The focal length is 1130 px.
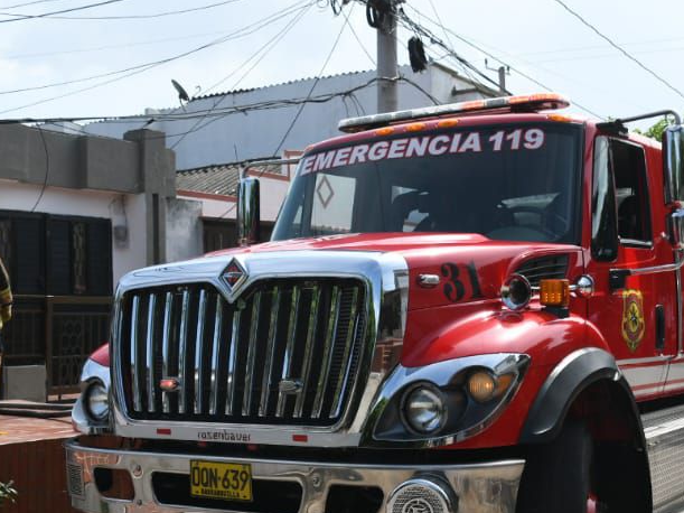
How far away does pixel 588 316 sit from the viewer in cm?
515

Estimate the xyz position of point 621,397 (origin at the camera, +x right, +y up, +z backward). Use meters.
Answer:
(1.24, -0.62, -4.93)

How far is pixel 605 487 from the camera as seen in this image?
5161 millimetres

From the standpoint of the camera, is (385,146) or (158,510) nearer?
(158,510)

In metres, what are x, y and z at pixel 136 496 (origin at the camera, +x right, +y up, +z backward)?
(-0.85, -1.00, -4.73)

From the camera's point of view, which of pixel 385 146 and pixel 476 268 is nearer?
pixel 476 268

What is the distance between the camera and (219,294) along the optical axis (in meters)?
4.68

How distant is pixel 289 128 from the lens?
31.3m

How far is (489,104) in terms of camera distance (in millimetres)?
6031

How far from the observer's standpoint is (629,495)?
514 centimetres

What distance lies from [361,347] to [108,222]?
14055 mm

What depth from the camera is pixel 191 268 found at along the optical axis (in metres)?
4.85

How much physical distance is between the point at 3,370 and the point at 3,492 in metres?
6.45

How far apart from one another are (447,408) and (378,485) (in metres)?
0.37

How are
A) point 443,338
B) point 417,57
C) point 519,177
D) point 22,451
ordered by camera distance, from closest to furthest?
point 443,338, point 519,177, point 22,451, point 417,57

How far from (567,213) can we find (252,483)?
2.00 metres

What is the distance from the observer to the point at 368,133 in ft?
20.3

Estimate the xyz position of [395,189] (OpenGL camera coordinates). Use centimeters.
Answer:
(28, 34, -584)

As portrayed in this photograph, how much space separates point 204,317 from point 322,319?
1.93ft

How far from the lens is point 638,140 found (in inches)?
237

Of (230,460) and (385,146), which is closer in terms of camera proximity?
(230,460)

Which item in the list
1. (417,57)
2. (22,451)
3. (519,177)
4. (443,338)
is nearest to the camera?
(443,338)

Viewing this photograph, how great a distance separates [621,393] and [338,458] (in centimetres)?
138
